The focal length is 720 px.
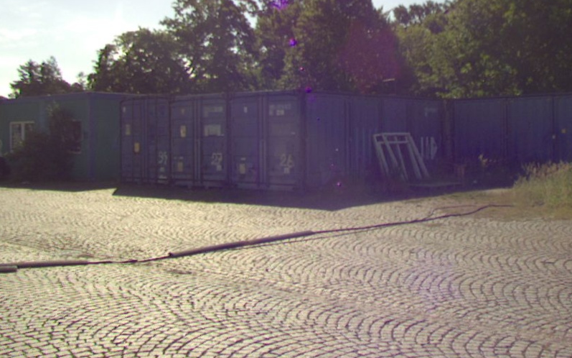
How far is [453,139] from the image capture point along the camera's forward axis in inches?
889

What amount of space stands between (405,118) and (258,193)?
550 centimetres

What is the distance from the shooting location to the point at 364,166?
19528 millimetres

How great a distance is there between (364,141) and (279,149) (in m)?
2.81

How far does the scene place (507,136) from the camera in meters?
21.4

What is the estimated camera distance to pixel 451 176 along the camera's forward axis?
21.3 m

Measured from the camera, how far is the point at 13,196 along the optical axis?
20.2 m

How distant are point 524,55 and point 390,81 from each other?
16288 mm

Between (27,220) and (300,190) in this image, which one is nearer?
(27,220)

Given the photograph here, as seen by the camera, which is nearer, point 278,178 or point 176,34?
point 278,178

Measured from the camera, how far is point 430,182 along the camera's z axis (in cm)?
1967

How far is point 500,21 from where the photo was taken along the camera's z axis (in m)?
32.5

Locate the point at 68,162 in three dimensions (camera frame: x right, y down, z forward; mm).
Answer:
(-7564, -566, 25329)

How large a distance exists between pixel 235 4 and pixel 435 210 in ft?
156

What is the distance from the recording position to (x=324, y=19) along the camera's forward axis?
47.8m

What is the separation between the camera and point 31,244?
11559 millimetres

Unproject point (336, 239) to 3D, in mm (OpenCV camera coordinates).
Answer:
(746, 863, 10618)

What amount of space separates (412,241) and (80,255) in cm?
473

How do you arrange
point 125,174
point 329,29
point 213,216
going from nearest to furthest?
point 213,216, point 125,174, point 329,29

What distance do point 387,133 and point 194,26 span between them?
1518 inches

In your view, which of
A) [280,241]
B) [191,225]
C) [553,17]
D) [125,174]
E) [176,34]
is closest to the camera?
[280,241]

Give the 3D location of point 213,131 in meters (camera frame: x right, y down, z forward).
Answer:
(-1.96, -1.26, 19.61)

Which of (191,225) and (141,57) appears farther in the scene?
(141,57)
